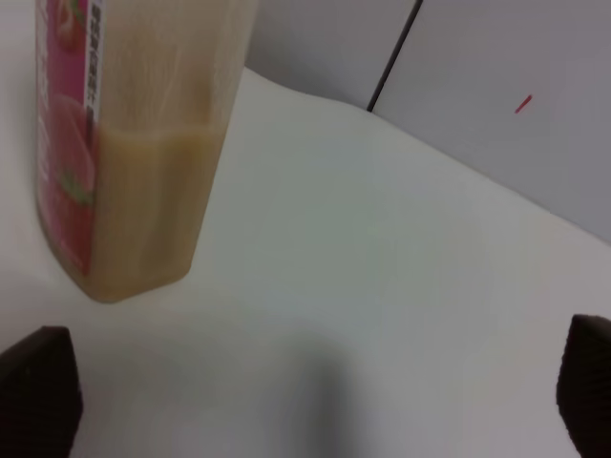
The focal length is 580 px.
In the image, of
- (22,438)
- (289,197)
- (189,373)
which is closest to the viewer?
(22,438)

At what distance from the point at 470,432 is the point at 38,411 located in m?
0.134

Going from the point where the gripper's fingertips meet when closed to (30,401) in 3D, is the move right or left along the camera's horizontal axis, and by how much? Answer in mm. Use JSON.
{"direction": "left", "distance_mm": 50}

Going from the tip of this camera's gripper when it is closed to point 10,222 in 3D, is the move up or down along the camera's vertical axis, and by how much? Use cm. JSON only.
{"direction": "up", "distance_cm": 3.2}

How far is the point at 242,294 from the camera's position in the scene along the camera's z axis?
19.4 centimetres

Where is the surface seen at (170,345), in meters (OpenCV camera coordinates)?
(-0.040, 0.034, 0.172)

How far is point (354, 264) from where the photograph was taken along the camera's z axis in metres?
0.225

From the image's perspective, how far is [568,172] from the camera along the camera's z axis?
0.362 m

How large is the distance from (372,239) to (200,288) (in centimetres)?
8.2

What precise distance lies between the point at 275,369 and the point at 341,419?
0.96 inches

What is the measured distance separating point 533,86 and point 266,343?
25.0 cm

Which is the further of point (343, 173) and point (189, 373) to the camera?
point (343, 173)

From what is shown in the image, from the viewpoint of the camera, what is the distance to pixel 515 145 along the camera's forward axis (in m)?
0.366

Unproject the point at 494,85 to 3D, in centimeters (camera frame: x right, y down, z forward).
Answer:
(11.2, -8.7, 35.2)

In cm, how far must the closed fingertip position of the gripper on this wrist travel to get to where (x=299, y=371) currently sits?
6.1

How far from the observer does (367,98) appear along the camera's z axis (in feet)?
1.237

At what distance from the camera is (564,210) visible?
0.374 m

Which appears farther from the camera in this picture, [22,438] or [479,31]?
[479,31]

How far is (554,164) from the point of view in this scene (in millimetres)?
363

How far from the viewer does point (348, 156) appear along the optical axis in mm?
289

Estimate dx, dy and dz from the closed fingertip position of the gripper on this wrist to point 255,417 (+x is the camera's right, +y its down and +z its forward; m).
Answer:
(-0.017, 0.023, 0.043)

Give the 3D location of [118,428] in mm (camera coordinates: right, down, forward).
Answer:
(-48, 50, 148)

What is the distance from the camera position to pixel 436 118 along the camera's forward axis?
0.372 meters

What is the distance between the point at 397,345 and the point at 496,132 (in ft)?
0.691

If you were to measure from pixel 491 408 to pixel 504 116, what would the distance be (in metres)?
0.215

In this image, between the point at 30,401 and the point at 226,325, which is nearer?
the point at 30,401

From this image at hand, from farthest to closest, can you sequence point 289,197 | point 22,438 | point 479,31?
1. point 479,31
2. point 289,197
3. point 22,438
